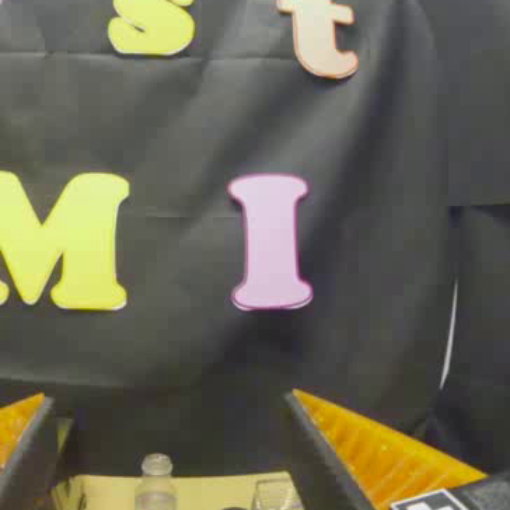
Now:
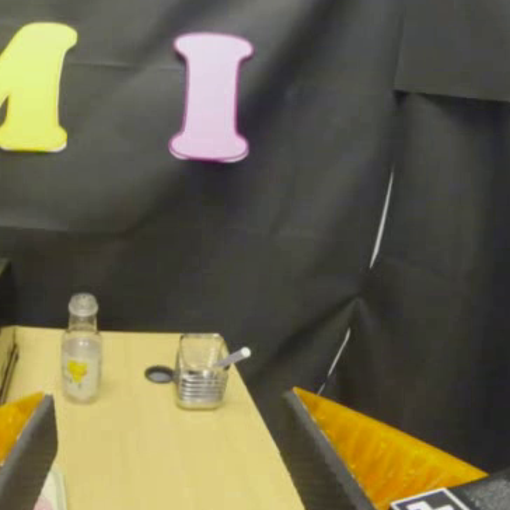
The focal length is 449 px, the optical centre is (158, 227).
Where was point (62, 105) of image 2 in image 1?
[119, 262]
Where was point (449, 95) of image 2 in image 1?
[503, 203]
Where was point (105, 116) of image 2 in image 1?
[164, 271]
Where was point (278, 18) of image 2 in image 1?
[327, 148]
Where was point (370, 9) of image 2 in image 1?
[413, 122]
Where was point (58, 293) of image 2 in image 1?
[128, 451]
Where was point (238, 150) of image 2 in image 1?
[302, 296]
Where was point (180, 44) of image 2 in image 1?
[234, 188]
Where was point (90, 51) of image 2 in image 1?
[143, 202]
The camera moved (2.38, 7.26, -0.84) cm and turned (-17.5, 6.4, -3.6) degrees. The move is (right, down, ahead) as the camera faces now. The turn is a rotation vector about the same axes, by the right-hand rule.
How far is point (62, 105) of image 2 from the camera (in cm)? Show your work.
Same point in image 1: (119, 262)
Lens distortion: too large to triangulate
Estimated depth ≈ 85.8 cm
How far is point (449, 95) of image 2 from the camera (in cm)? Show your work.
Same point in image 1: (503, 203)
Lens distortion: too large to triangulate
Estimated depth ≈ 74.8 cm
